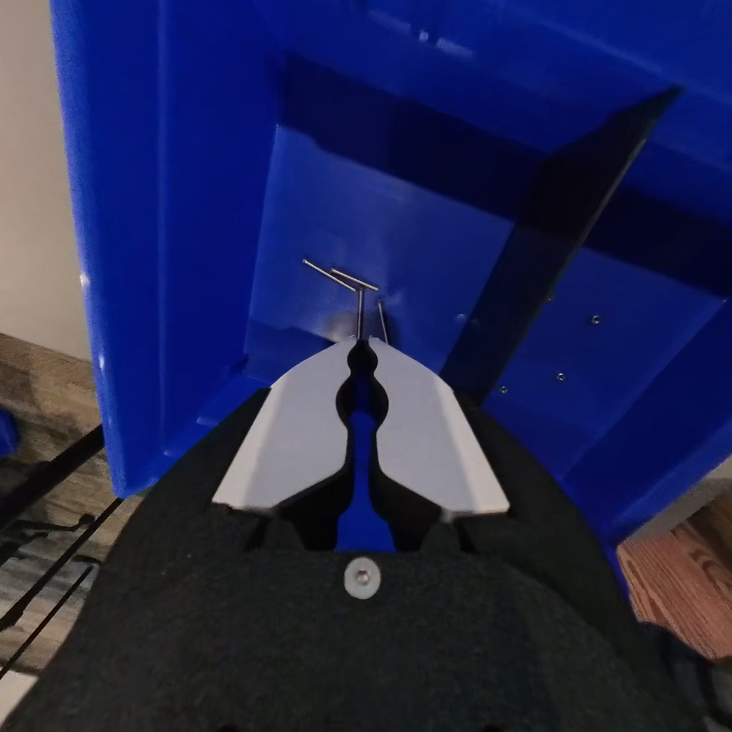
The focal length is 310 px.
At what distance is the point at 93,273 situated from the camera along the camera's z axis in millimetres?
96

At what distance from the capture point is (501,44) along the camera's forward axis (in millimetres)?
91

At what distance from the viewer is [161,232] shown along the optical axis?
0.113 m

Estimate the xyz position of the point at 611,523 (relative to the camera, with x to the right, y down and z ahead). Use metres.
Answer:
(0.158, 0.101, 0.201)

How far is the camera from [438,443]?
0.257 feet

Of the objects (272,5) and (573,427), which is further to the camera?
(573,427)

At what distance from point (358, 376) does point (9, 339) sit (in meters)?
1.622

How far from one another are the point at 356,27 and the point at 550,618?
0.553ft

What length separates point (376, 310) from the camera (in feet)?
0.644

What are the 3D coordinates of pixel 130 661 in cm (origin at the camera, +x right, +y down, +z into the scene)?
(-3.1, 3.9, 4.1)

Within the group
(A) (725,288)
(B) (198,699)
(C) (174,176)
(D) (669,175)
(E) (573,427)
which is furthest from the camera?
(E) (573,427)

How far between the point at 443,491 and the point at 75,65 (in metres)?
0.129

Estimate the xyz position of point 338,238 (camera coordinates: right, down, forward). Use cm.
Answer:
(-1.6, -7.4, 17.8)

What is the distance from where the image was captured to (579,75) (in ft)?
0.300

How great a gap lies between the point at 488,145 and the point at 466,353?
10.3 cm

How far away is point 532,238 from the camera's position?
138mm

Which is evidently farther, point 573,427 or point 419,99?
point 573,427

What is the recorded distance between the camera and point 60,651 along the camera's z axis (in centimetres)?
4.5

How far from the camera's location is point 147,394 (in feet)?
0.456

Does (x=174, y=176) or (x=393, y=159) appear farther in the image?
(x=393, y=159)

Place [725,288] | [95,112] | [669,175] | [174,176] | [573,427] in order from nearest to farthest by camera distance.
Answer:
1. [95,112]
2. [174,176]
3. [669,175]
4. [725,288]
5. [573,427]

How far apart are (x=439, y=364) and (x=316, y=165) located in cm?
13.7

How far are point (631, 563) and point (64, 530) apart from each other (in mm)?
2327
